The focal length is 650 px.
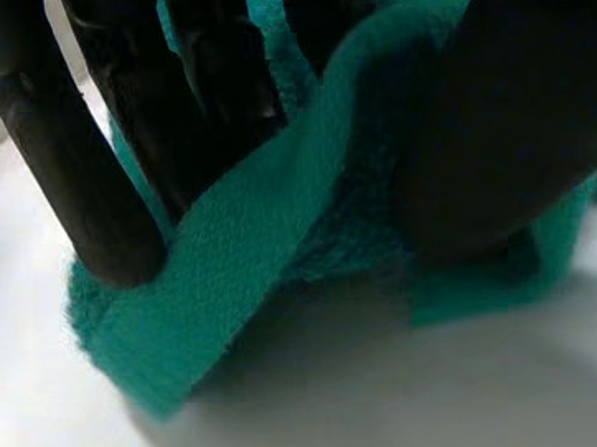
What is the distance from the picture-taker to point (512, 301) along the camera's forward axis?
0.13 metres

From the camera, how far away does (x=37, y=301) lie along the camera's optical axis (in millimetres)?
240

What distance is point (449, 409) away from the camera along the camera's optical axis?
119mm

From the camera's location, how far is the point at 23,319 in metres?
0.23

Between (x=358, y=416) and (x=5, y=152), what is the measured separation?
503 mm

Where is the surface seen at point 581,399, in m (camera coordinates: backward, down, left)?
(-0.110, 0.031, -0.049)

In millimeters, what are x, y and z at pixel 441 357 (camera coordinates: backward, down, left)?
(-130, 27, -29)

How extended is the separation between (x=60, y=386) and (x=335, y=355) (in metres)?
0.09

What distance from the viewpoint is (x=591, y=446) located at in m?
0.10

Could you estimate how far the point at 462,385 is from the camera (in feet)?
0.40

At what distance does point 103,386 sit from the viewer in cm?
17.3

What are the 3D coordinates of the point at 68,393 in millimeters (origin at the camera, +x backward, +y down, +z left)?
(-179, 48, 65)

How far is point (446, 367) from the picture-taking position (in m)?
0.13

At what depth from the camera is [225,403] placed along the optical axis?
0.473ft
